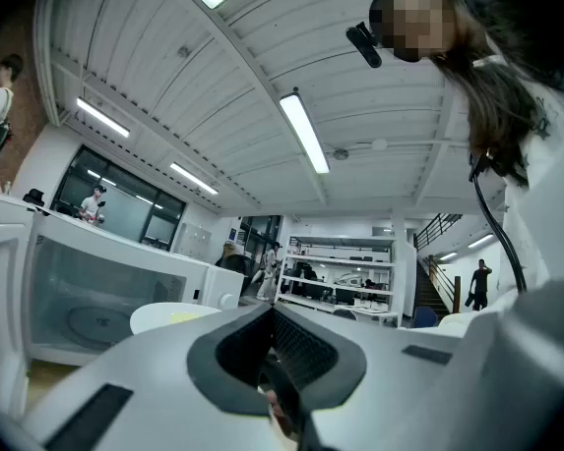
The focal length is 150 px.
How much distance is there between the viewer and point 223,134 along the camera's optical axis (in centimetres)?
188.1

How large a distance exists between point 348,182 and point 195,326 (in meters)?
2.745

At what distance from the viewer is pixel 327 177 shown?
2416mm

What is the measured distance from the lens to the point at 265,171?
101.61 inches

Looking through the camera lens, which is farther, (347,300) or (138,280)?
(347,300)

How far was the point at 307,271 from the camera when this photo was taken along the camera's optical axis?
286.0 cm

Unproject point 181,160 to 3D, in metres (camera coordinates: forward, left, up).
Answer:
(2.398, 1.903, 1.280)

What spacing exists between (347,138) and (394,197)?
1677mm

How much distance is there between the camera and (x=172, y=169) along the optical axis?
267.8 cm

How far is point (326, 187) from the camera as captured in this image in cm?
268.2

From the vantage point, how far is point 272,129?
5.698 feet

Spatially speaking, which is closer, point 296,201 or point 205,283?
point 205,283

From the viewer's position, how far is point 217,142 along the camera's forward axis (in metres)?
2.051

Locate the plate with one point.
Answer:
(178, 316)

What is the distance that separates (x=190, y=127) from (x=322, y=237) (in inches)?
110.42

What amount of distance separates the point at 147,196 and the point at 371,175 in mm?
4606

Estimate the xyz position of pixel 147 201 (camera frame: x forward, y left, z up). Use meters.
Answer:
(2.725, 3.152, 0.604)

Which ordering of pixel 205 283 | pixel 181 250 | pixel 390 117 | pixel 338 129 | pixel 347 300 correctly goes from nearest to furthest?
pixel 205 283 → pixel 390 117 → pixel 338 129 → pixel 347 300 → pixel 181 250
